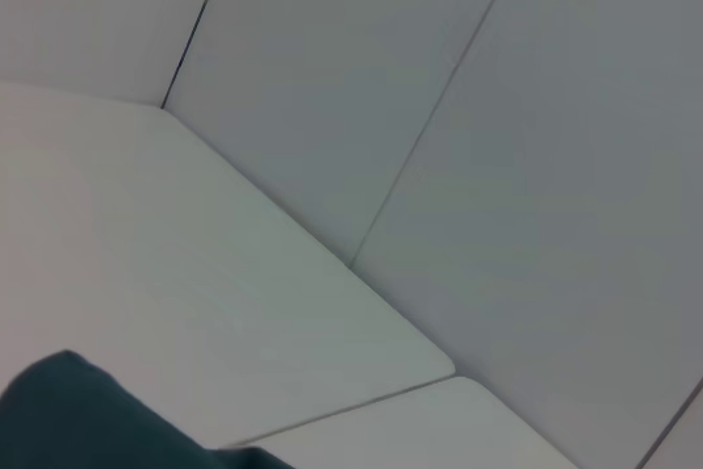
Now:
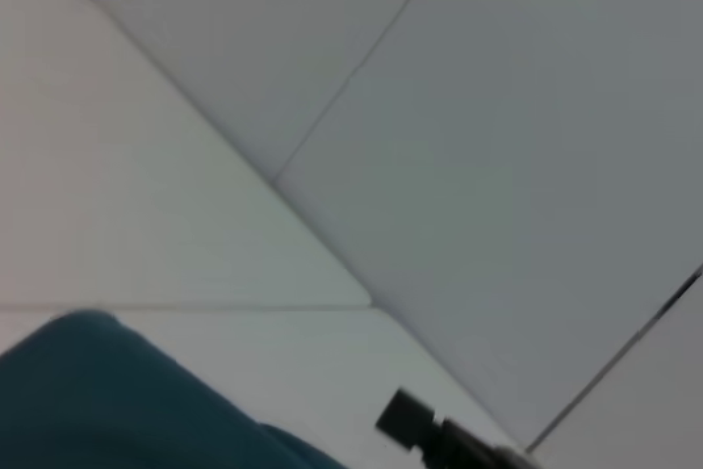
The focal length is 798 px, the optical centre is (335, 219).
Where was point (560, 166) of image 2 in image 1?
[609, 229]
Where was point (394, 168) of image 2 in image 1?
[458, 242]
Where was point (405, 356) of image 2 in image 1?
[490, 419]
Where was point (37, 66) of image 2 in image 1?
[137, 209]
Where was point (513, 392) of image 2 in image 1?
[595, 440]
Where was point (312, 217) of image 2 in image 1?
[390, 291]
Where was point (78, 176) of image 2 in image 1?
[186, 317]
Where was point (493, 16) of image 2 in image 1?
[528, 95]
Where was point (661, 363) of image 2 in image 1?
out of view
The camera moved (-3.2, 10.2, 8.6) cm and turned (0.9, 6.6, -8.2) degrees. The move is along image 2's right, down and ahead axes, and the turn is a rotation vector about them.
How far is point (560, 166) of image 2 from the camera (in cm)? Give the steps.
In image 1: (609, 229)
Lens distortion: small
Without the rotation = (609, 229) rotated by (-0.9, -6.6, 8.2) degrees = (505, 272)
Disparity in y = 272 − 166 = 106 px
Pixels from centre = 272 − 219 = 53 px
Depth = (focal length × move down − pixels from centre × move ahead) ÷ disparity = (798 × 10.2 − 53 × 8.6) ÷ 106 = (8139.6 − 455.8) ÷ 106 = 7683.8 ÷ 106 = 72.5 cm
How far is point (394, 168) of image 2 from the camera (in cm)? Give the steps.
In image 1: (458, 242)
Lens distortion: small
Without the rotation = (458, 242) rotated by (-0.9, -6.6, 8.2) degrees = (360, 265)
Disparity in y = 265 − 168 = 97 px
Pixels from centre = 265 − 219 = 46 px
Depth = (focal length × move down − pixels from centre × move ahead) ÷ disparity = (798 × 10.2 − 46 × 8.6) ÷ 97 = (8139.6 − 395.6) ÷ 97 = 7744 ÷ 97 = 79.8 cm
